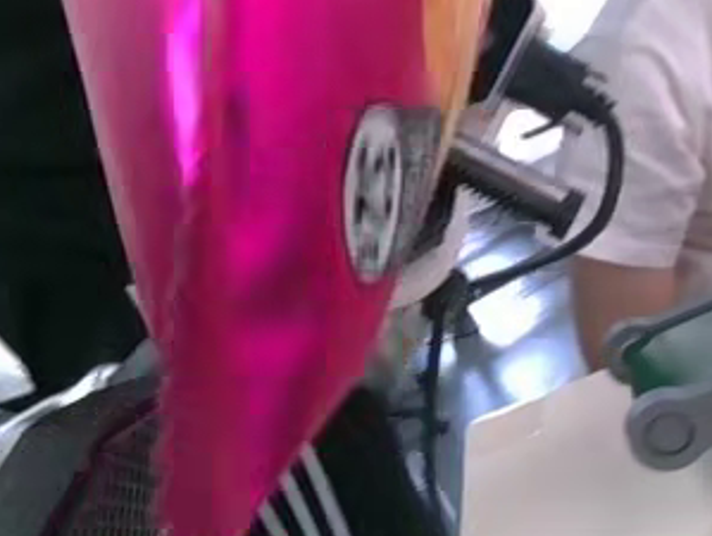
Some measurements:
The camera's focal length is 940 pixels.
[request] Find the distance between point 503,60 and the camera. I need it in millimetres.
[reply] 283 millimetres.
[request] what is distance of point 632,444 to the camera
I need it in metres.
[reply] 0.436 metres.
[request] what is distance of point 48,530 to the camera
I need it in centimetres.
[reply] 6.7 centimetres.
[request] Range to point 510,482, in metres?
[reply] 0.587 metres.
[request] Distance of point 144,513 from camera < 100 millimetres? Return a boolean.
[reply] True
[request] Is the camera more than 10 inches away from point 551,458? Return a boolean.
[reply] True
